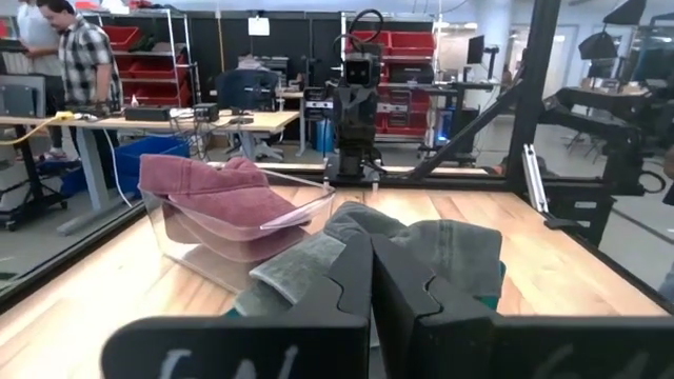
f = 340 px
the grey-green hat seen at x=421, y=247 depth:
30 cm.
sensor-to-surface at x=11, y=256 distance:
223 cm.
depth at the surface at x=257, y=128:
228 cm.
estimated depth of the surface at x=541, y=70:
68 cm.
